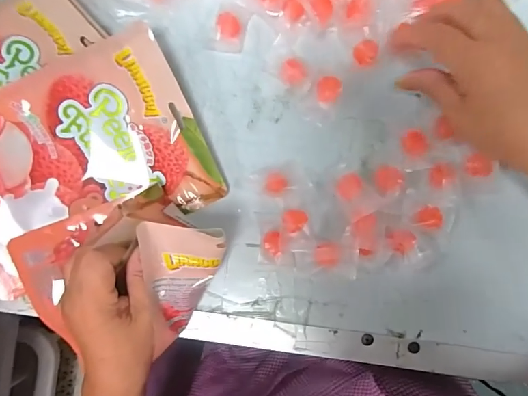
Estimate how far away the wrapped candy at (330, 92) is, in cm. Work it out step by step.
Endpoints: (327, 75), (327, 105)
True span ≈ 2.5 cm
Span in pixels = 105 - 75 = 30 px
Focal length ≈ 390 px
Depth = focal length · true span / span in pixels = 390 · 2.5 / 30 = 32.5 cm
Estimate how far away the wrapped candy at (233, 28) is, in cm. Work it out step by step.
Endpoints: (232, 3), (232, 53)
True span ≈ 4.3 cm
Span in pixels = 53 - 3 = 50 px
Depth = focal length · true span / span in pixels = 390 · 4.3 / 50 = 33.5 cm
